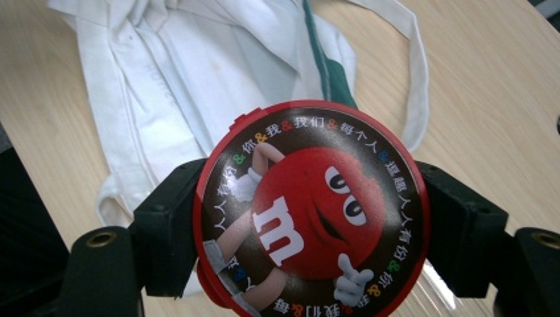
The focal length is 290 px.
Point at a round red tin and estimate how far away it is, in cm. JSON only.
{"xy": [311, 213], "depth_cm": 7.4}
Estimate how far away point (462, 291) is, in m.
0.07
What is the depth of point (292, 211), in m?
0.07
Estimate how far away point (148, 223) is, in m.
0.06
